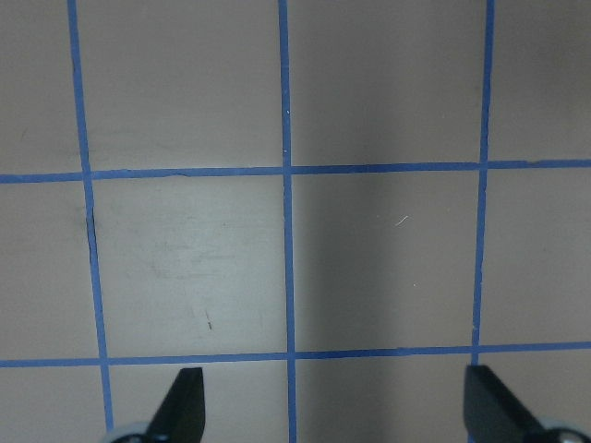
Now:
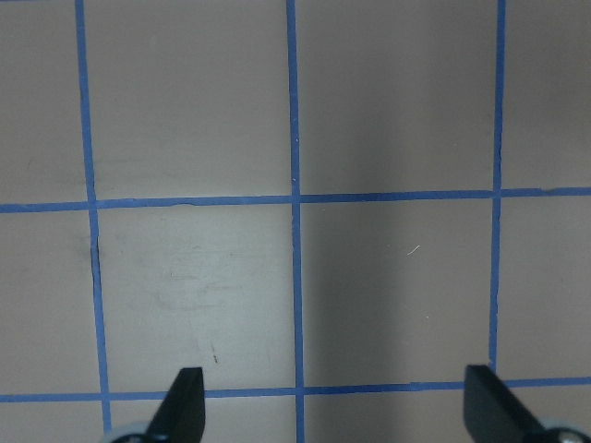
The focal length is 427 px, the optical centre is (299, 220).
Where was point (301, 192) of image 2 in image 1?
[292, 163]
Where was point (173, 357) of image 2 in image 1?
[168, 324]
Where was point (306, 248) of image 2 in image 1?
[297, 219]
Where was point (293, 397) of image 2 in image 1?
[284, 361]
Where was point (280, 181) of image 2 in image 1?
[272, 152]
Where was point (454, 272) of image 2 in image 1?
[441, 242]
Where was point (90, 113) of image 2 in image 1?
[83, 84]
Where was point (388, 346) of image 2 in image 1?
[376, 313]
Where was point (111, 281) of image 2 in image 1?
[107, 250]
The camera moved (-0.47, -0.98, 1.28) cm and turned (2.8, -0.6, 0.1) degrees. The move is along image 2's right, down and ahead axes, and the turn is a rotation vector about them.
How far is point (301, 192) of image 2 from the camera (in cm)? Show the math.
Match in image 1: (292, 163)
Lens distortion: small
With the camera's turn undone = (292, 163) rotated by (-2.8, 0.6, -0.1) degrees = (296, 184)
Disparity in y = 184 − 192 = -8 px, too small to triangulate
Estimated depth ≈ 51.2 cm
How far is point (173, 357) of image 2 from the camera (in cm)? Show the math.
Match in image 1: (168, 324)
Lens distortion: small
With the camera's turn undone = (168, 324) rotated by (-2.8, 0.6, -0.1) degrees = (171, 346)
Disparity in y = 346 − 357 = -11 px
Pixels from centre = 346 − 220 = 126 px
Depth = (focal length × move down − pixels from centre × move ahead) / disparity = (427 × (-0.98) − 126 × 1.28) / (-11) = (-418.46 − 161.28) / (-11) = -579.74 / (-11) = 52.7 cm
